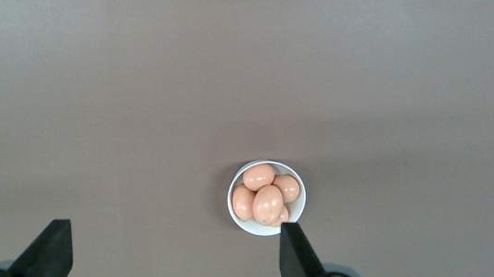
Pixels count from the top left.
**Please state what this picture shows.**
The picture shows a small white bowl of brown eggs on a plain grey-brown surface, with dark gripper fingers at the lower edge.

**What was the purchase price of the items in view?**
The photo cannot tell.

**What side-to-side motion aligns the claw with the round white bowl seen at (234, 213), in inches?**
About 2.5 in right.

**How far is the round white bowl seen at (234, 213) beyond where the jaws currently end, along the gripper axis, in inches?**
Something like 14.2 in.

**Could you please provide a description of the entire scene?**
A round white bowl holding several brown, egg-shaped objects rests on a smooth grey-brown surface. Two black gripper fingers extend into view from the bottom edge. The rest of the surface is bare, apart from soft shadows.

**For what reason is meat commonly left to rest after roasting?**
Resting allows the meat to retain more of its juices when it is carved.

